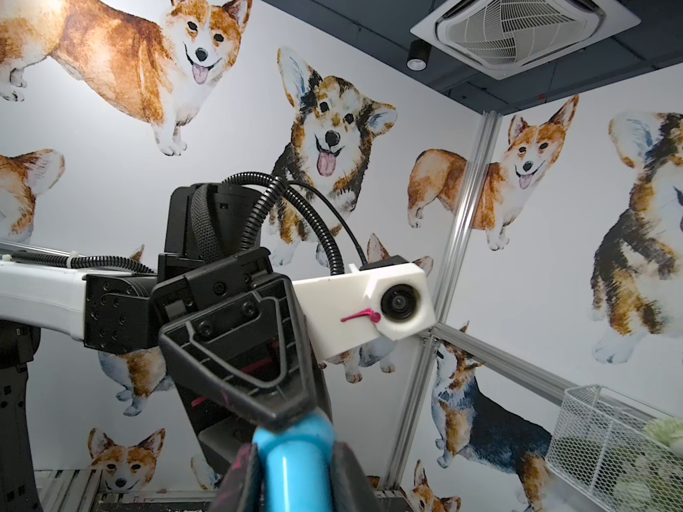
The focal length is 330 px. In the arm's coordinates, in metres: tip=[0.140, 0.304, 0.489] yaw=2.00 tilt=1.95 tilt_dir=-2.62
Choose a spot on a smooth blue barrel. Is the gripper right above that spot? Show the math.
Smooth blue barrel: pixel (293, 483)
Where the gripper would land: (299, 459)
Error right in the image ≈ -0.003 m
Error up in the image ≈ -0.015 m
Image right, in the arm's axes = (cos(yaw), sin(yaw)) = (cos(2.00), sin(2.00)) = (-0.416, 0.909)
Image up, in the arm's axes = (-sin(yaw), cos(yaw)) = (-0.909, -0.416)
Move = error right × image right + error up × image up = -0.003 × (-0.416, 0.909) + (-0.015) × (-0.909, -0.416) = (0.015, 0.004) m
Goal = tip + move = (0.140, 0.304) + (0.015, 0.004) = (0.155, 0.308) m
Length of the move = √(0.015² + 0.004²) = 0.016 m
Lined up (within 0.02 m)? 0.016 < 0.02, so yes
